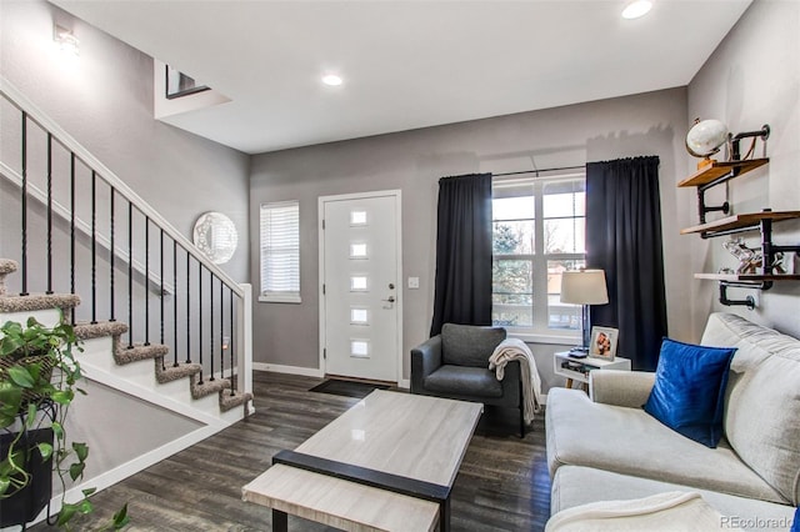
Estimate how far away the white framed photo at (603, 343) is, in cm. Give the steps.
Edge pixels: (606, 327), (602, 358)
Actual size ≈ 24.5 cm
Size in pixels = sqrt((606 - 602)^2 + (358 - 327)^2) = 31 px
Focal length ≈ 360 px
Depth = focal length * actual size / size in pixels = 360 * 24.5 / 31 = 284.5 cm
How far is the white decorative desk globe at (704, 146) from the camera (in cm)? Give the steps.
Edge pixels: (727, 127), (697, 167)
Actual size ≈ 28.7 cm
Size in pixels = sqrt((727 - 697)^2 + (167 - 127)^2) = 50 px
Depth = focal length * actual size / size in pixels = 360 * 28.7 / 50 = 206.6 cm
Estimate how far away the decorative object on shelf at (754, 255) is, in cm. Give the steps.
Edge pixels: (723, 244), (786, 272)
Actual size ≈ 36.3 cm
Size in pixels = sqrt((786 - 723)^2 + (272 - 244)^2) = 69 px
Depth = focal length * actual size / size in pixels = 360 * 36.3 / 69 = 189.4 cm
